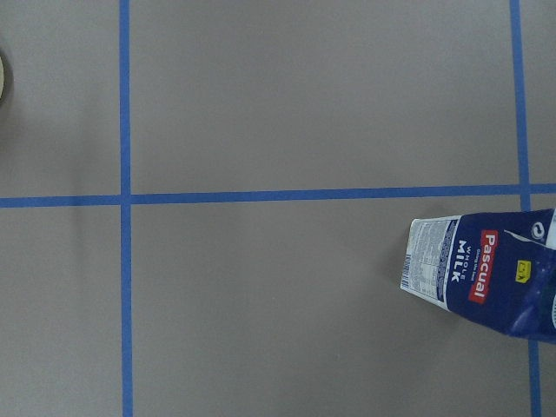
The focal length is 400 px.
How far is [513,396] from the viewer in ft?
1.311

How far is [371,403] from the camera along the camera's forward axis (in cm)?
39.9

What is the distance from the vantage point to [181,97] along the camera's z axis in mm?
411

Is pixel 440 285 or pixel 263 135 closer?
pixel 440 285

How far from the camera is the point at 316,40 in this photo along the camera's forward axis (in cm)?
41.4

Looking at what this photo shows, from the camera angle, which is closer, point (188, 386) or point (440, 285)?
point (440, 285)

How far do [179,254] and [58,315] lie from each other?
0.134 m

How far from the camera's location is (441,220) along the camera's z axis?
33.5cm

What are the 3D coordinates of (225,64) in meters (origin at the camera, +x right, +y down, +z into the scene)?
(-0.054, -0.149, 0.413)

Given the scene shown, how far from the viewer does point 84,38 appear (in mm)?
413

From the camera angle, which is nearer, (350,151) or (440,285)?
(440,285)

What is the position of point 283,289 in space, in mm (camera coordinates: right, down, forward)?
(5, 79, 404)

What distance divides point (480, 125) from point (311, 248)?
213 millimetres

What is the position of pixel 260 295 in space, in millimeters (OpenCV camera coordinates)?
(-18, 85, 403)

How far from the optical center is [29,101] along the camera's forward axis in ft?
1.347

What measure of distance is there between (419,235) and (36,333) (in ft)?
1.256

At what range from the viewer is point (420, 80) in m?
0.412

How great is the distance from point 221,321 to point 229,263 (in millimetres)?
58

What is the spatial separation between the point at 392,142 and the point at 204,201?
0.654 feet

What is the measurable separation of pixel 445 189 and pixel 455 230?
0.119m

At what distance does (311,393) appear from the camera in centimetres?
39.9
